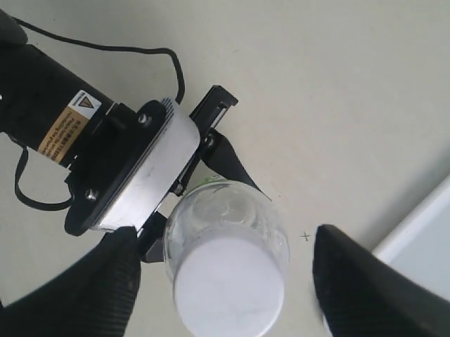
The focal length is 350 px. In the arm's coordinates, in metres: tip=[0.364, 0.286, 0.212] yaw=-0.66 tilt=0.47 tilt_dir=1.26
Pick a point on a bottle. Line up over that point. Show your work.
Bottle: pixel (227, 246)
Where the gripper would land: (228, 253)
Gap right in the picture ≈ -0.001 m
Gap up in the picture ≈ 0.003 m
Picture right, in the arm's axes = (cos(yaw), sin(yaw)) = (cos(-0.66), sin(-0.66)) = (0.790, -0.613)
Picture up, in the arm's axes = (-sin(yaw), cos(yaw)) = (0.613, 0.790)
Move = gap right * picture right + gap up * picture up = -0.001 * (0.790, -0.613) + 0.003 * (0.613, 0.790) = (0.001, 0.003) m
Goal = tip + move = (0.364, 0.286) + (0.001, 0.003) = (0.365, 0.289) m
Length of the move = sqrt(0.001^2 + 0.003^2) = 0.003 m
Lined up before the move (within 0.02 m)? 0.003 < 0.02, so yes
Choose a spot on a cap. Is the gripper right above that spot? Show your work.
Cap: pixel (228, 282)
Where the gripper would land: (228, 253)
Gap right in the picture ≈ 0.000 m
Gap up in the picture ≈ -0.009 m
Picture right, in the arm's axes = (cos(yaw), sin(yaw)) = (cos(-0.66), sin(-0.66)) = (0.790, -0.613)
Picture up, in the arm's axes = (-sin(yaw), cos(yaw)) = (0.613, 0.790)
Move = gap right * picture right + gap up * picture up = 0.000 * (0.790, -0.613) + (-0.009) * (0.613, 0.790) = (-0.006, -0.007) m
Goal = tip + move = (0.364, 0.286) + (-0.006, -0.007) = (0.358, 0.279) m
Length of the move = sqrt((-0.006)^2 + (-0.007)^2) = 0.009 m
Lined up (within 0.02 m)? 0.009 < 0.02, so yes
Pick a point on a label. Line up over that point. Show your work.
Label: pixel (67, 126)
Where the gripper would land: (228, 253)
Gap right in the picture ≈ -0.107 m
Gap up in the picture ≈ 0.058 m
Picture right, in the arm's axes = (cos(yaw), sin(yaw)) = (cos(-0.66), sin(-0.66)) = (0.790, -0.613)
Picture up, in the arm's axes = (-sin(yaw), cos(yaw)) = (0.613, 0.790)
Move = gap right * picture right + gap up * picture up = -0.107 * (0.790, -0.613) + 0.058 * (0.613, 0.790) = (-0.049, 0.111) m
Goal = tip + move = (0.364, 0.286) + (-0.049, 0.111) = (0.315, 0.397) m
Length of the move = sqrt((-0.049)^2 + 0.111^2) = 0.121 m
Lined up before the move (within 0.02 m)? 0.121 >= 0.02, so no
